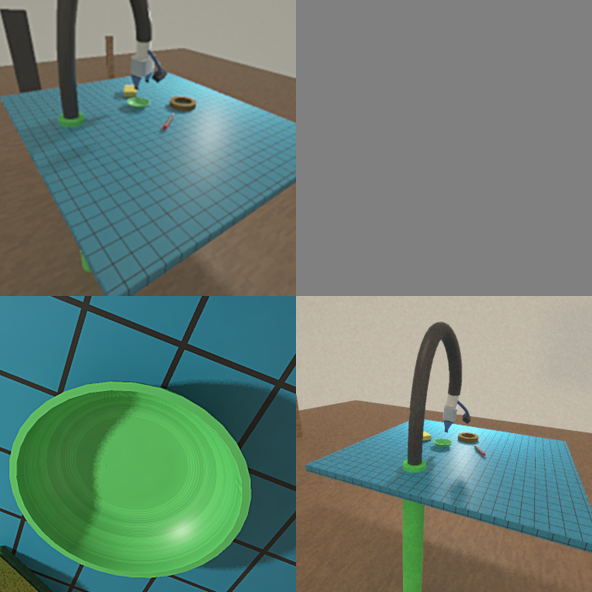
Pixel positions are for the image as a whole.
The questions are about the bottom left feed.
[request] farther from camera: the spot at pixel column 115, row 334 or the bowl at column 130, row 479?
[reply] bowl at column 130, row 479
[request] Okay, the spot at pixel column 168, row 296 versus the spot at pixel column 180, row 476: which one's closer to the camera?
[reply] spot at pixel column 168, row 296
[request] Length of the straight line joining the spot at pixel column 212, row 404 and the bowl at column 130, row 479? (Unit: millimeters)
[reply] 48
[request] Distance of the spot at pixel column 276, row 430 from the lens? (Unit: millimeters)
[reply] 156
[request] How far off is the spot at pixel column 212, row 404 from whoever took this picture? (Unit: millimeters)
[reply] 153
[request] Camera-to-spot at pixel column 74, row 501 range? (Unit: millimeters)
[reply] 175
